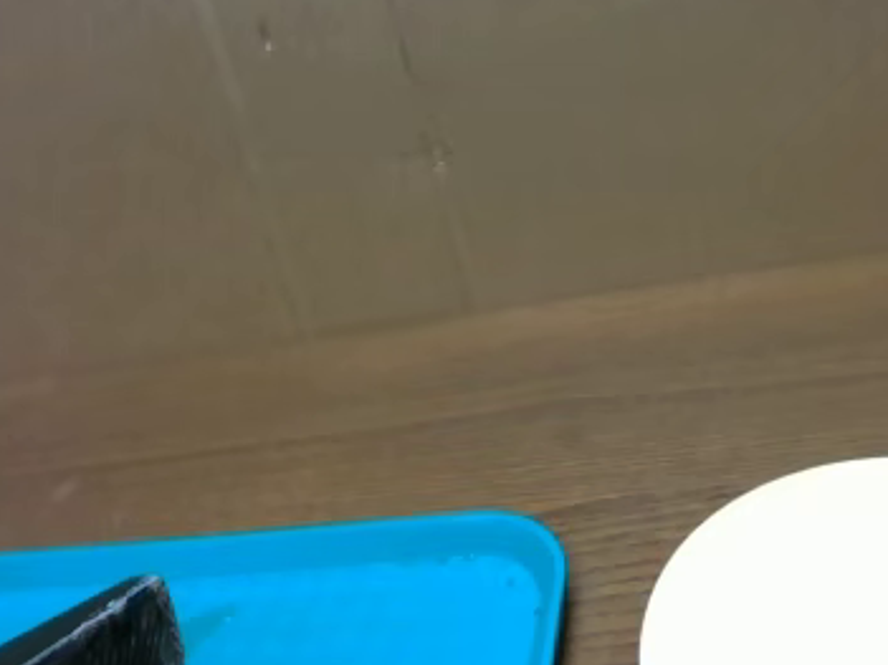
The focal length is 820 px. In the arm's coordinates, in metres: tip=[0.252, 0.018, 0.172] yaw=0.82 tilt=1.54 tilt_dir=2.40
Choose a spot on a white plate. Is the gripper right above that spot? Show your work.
White plate: pixel (813, 592)
Where the gripper would land: below the image
Error right in the image: about 0.062 m
Error up in the image: about 0.171 m
Image right, in the arm's axes = (cos(yaw), sin(yaw)) = (cos(0.82), sin(0.82)) = (0.682, 0.731)
Image up, in the arm's axes = (-sin(yaw), cos(yaw)) = (-0.731, 0.682)
Move = error right * image right + error up * image up = 0.062 * (0.682, 0.731) + 0.171 * (-0.731, 0.682) = (-0.083, 0.162) m
Goal = tip + move = (0.252, 0.018) + (-0.083, 0.162) = (0.169, 0.180) m
Length of the move = sqrt((-0.083)^2 + 0.162^2) = 0.182 m
Lined up (within 0.02 m)? 0.182 >= 0.02, so no
